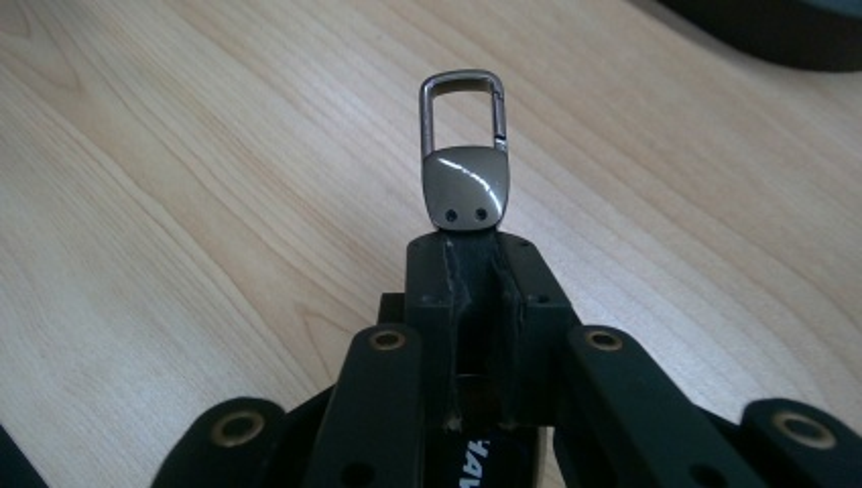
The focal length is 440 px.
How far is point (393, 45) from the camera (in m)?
0.193
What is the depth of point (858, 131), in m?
0.181
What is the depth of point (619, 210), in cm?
17.3
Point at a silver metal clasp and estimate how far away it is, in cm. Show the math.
Location: (464, 169)
Endpoints: (460, 72), (469, 230)
Size in pixels = sqrt((469 - 460)^2 + (230 - 72)^2) = 158 px
Actual size ≈ 3.1 cm
Distance from the camera = focal length * actual size / size in pixels = 440 * 3.1 / 158 = 8.6 cm
